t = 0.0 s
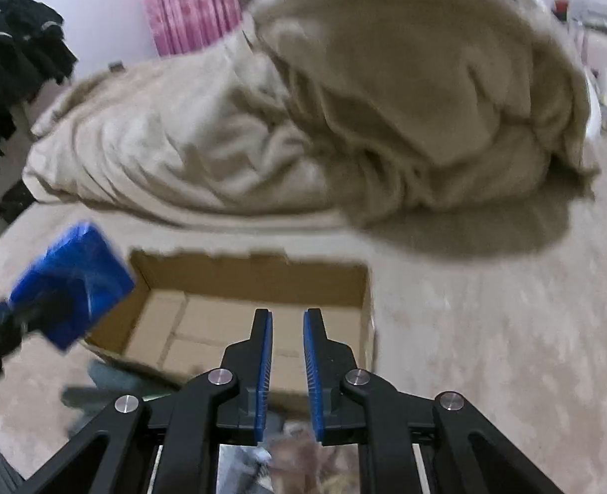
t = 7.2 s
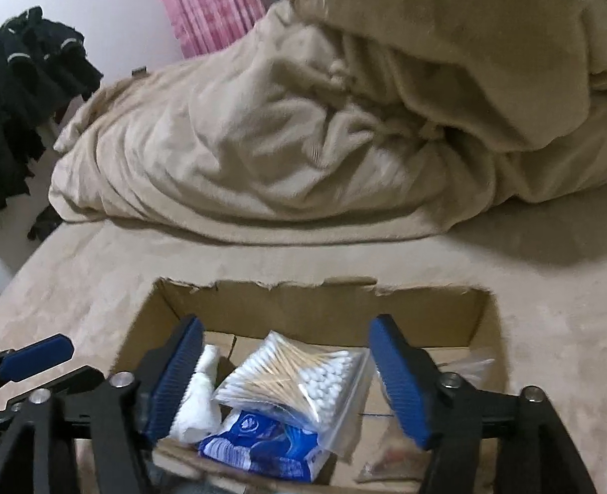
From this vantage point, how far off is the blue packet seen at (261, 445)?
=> about 15.0 cm
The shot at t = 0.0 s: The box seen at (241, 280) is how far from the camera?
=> about 30.6 cm
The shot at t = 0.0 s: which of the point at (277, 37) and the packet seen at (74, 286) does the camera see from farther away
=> the point at (277, 37)
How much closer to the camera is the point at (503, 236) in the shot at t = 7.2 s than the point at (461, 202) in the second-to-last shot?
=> 13.0 cm
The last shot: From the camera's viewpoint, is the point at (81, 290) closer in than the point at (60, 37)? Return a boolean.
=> true
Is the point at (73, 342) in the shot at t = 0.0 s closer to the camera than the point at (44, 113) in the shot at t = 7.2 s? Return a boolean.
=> true
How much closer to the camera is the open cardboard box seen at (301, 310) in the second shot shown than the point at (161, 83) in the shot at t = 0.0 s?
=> 33.7 cm
